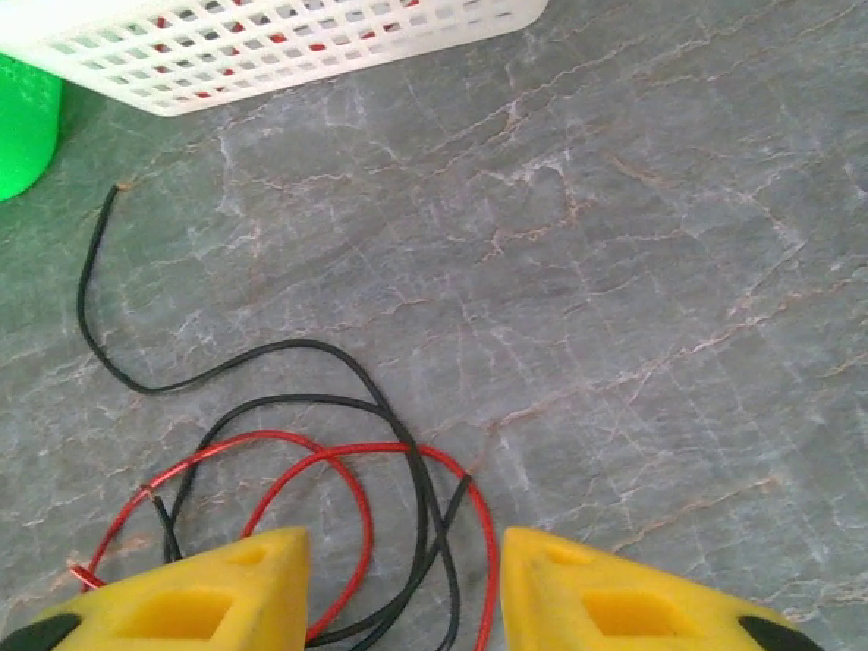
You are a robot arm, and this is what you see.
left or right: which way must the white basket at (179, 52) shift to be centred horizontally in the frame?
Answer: right
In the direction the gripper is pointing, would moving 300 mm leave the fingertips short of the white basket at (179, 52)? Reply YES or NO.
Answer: NO
